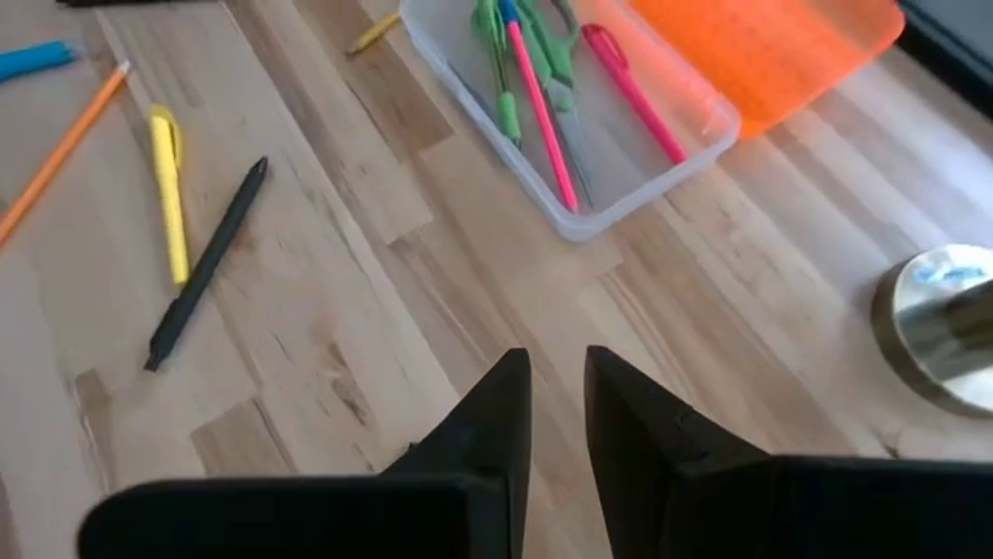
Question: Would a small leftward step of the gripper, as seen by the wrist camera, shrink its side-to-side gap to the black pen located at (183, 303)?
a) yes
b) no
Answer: a

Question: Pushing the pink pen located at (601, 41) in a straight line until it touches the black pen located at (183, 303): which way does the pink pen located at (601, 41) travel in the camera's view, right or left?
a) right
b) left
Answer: b

